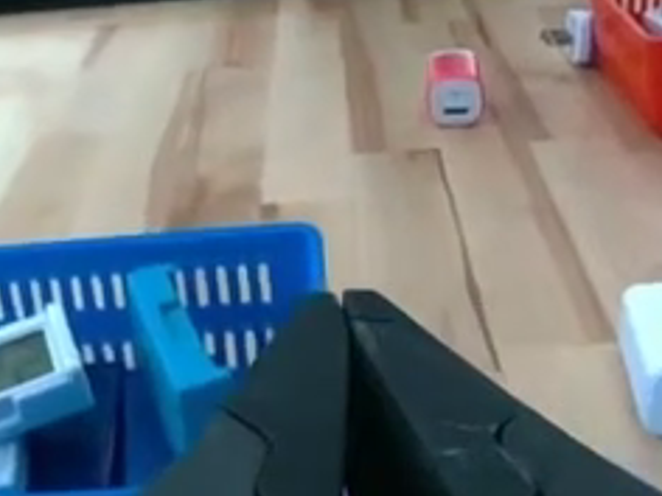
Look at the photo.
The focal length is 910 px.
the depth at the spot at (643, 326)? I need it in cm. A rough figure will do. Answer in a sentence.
Relative to the camera, the spot at (643, 326) sits at a depth of 30 centimetres.

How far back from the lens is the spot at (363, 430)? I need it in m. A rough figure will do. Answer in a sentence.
Looking through the camera, the spot at (363, 430) is about 0.09 metres away.

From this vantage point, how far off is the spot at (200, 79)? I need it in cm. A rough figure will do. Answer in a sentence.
Measured from the camera, the spot at (200, 79) is 56 centimetres away.

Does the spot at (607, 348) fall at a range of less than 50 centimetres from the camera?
Yes.

